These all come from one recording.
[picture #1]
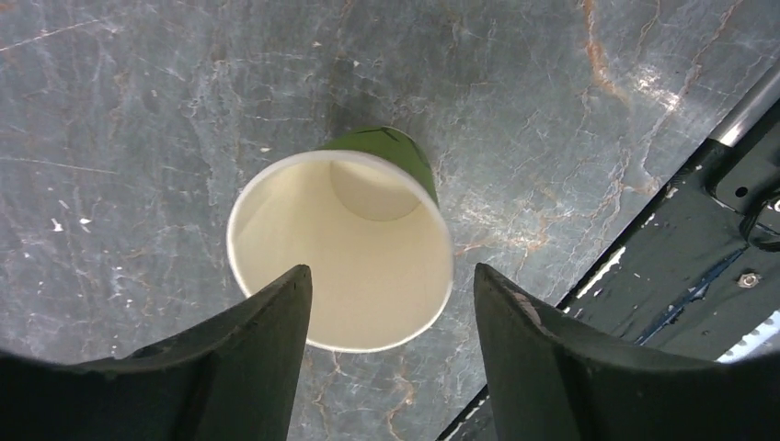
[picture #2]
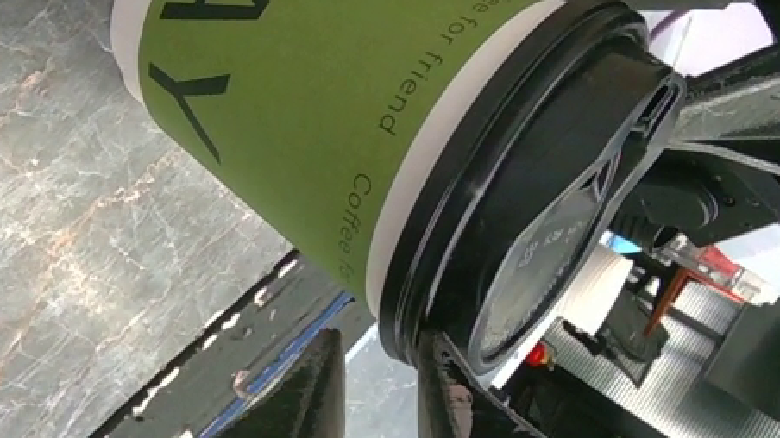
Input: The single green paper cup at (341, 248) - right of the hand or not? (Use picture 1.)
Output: nope
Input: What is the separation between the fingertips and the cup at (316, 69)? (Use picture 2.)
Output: 54mm.
